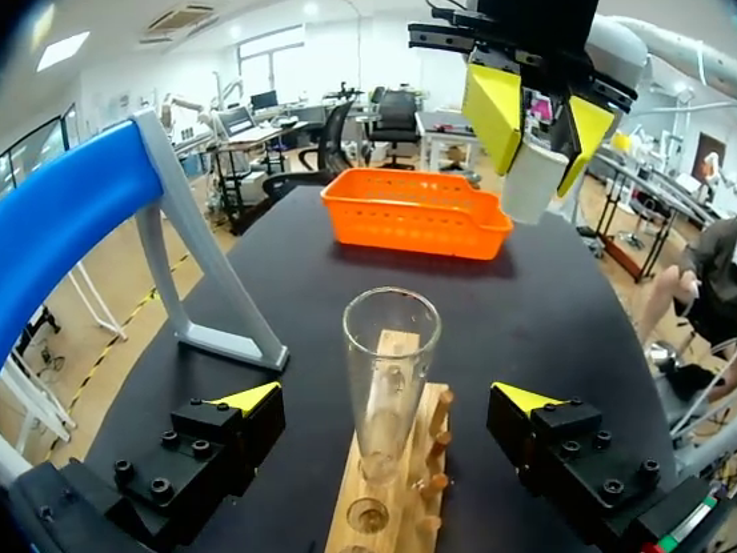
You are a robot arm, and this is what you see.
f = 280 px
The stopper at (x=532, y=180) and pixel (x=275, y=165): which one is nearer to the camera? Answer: The stopper at (x=532, y=180)
